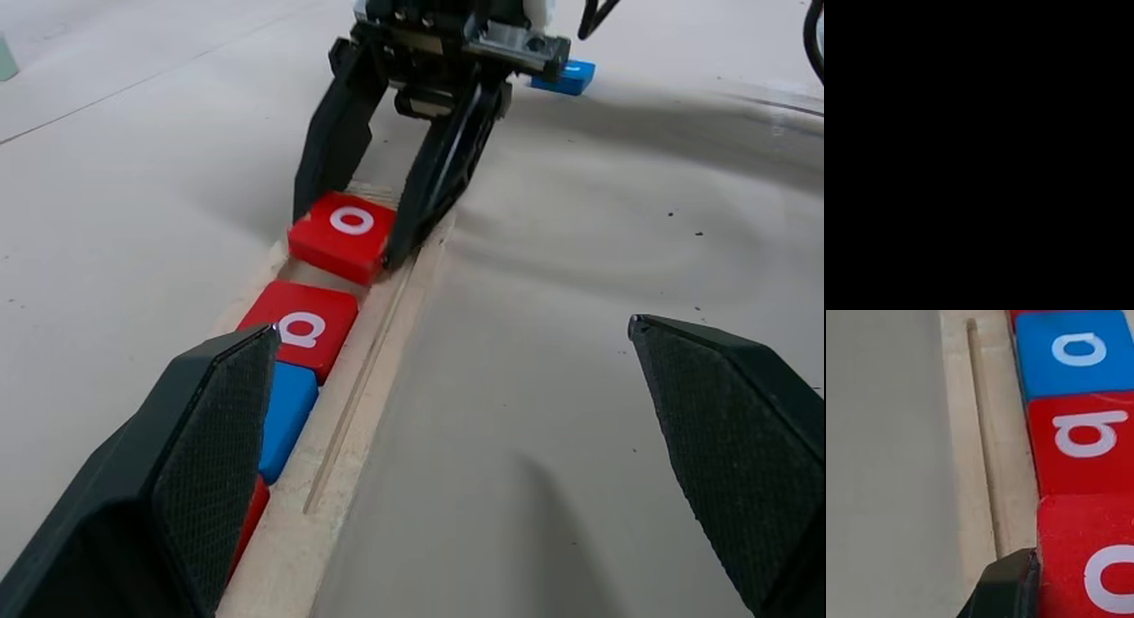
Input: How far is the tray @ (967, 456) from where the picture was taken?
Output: Roughly 129 millimeters.
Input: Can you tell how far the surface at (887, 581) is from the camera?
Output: Roughly 113 millimeters.
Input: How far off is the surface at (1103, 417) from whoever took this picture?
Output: Roughly 121 millimeters.
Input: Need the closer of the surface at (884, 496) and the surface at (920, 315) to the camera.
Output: The surface at (884, 496).
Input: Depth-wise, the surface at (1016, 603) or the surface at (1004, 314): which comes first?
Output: The surface at (1016, 603).
